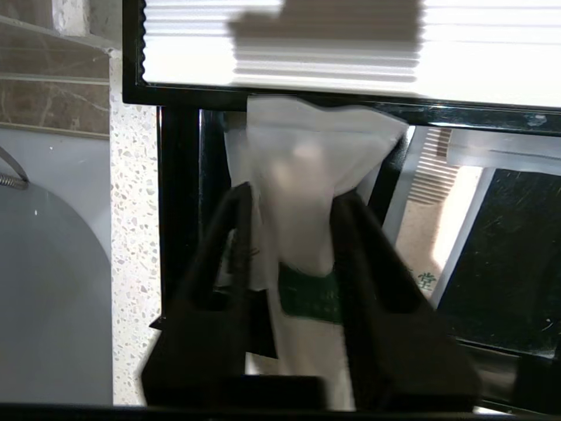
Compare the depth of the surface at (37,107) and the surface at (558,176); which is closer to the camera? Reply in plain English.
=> Measured from the camera, the closer of the surface at (37,107) and the surface at (558,176) is the surface at (558,176).
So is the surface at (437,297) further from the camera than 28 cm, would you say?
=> no
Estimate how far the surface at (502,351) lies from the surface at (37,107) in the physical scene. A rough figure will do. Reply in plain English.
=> Measured point to point, the surface at (37,107) and the surface at (502,351) are 64 cm apart.
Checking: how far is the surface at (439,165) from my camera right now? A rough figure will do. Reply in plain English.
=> From where the picture was taken, the surface at (439,165) is about 18 cm away.
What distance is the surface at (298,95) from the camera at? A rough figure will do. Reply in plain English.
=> The surface at (298,95) is at a depth of 15 cm.
